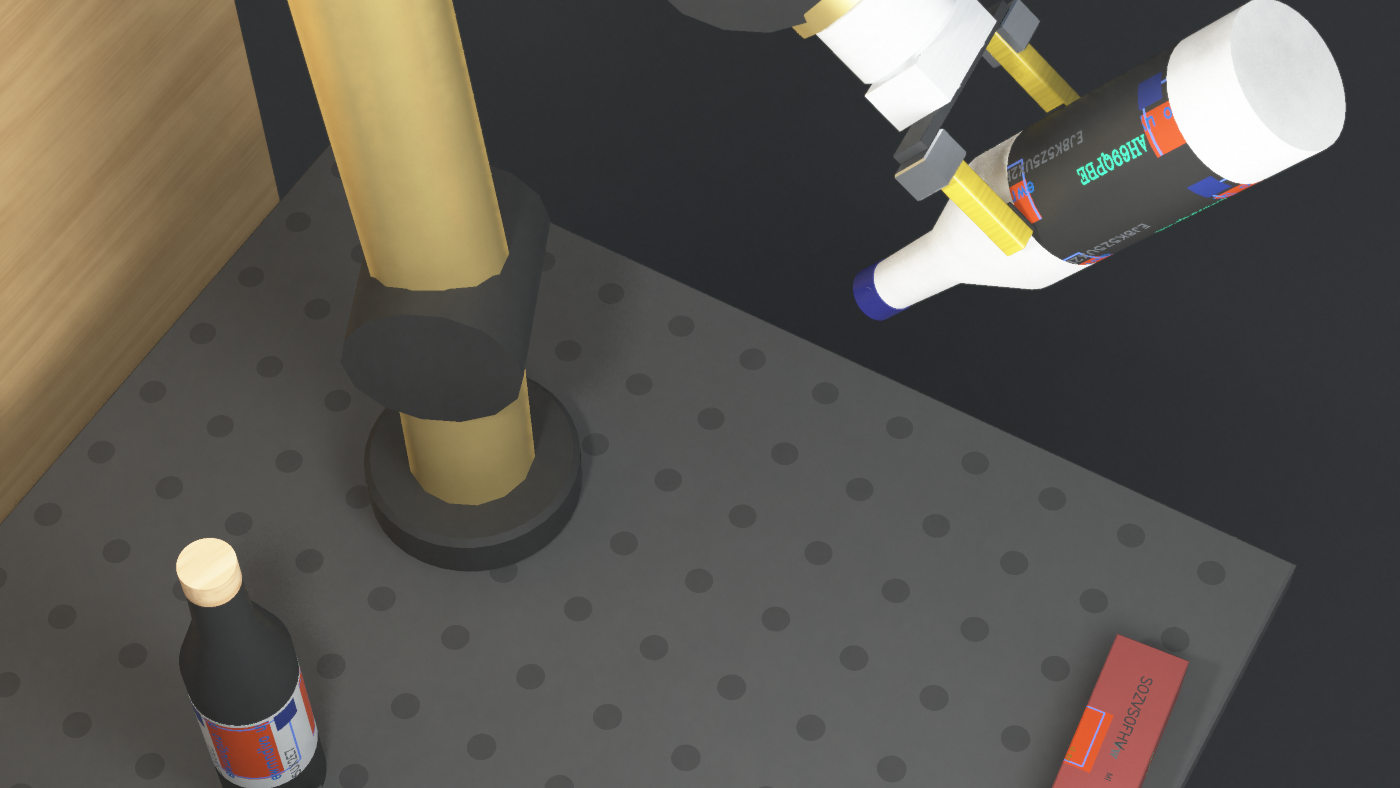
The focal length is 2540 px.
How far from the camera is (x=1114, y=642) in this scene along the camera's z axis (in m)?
1.456

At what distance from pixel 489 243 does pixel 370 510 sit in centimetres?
27.7

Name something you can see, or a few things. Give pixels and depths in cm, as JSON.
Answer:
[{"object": "bottle", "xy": [244, 678], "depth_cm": 131.6}]

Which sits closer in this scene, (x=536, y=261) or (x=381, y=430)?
(x=536, y=261)

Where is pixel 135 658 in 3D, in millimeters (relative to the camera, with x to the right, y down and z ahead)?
(-332, 156, 1498)

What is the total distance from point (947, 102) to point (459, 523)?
0.443 m

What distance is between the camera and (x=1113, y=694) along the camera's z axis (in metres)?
1.437

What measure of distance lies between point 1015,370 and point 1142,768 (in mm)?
1161

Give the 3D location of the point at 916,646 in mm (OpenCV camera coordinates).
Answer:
(127, 149, 1498)

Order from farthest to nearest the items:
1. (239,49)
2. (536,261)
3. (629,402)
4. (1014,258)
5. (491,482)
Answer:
1. (239,49)
2. (629,402)
3. (491,482)
4. (536,261)
5. (1014,258)

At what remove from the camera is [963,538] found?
1.541 m

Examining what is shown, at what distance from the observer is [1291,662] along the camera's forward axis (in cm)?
235.5

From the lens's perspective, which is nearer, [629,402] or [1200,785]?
[629,402]

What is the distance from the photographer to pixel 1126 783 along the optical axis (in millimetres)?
1405

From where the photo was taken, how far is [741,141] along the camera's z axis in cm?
272.0

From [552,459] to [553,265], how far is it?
0.585 feet

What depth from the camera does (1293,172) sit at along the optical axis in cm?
269.0

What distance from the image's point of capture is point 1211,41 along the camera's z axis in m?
1.161
